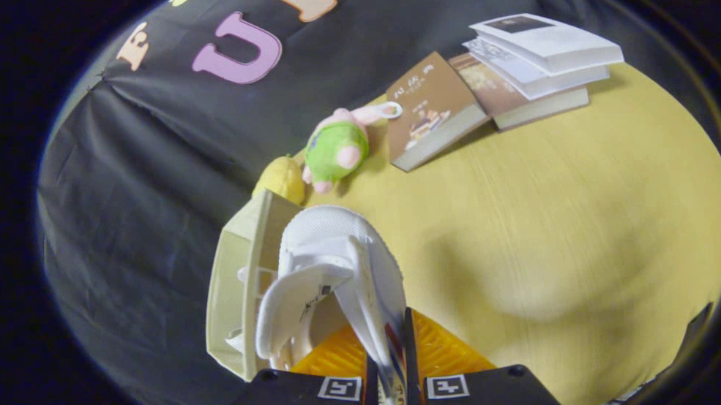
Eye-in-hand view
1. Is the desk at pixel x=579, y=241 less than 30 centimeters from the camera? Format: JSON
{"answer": true}
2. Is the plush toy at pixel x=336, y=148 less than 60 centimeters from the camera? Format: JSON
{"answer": true}
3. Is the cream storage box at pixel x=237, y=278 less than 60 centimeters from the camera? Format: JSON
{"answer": true}
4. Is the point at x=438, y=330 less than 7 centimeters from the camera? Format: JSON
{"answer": false}
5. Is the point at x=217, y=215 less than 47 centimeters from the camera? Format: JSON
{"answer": false}
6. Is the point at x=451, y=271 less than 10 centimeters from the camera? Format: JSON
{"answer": false}
